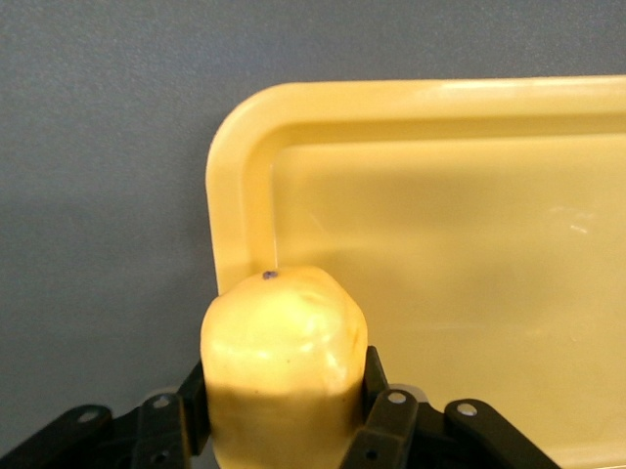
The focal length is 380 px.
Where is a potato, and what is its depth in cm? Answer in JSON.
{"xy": [284, 362], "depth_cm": 11.1}
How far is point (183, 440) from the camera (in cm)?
9.1
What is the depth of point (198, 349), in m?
0.198
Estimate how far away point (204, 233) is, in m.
0.182
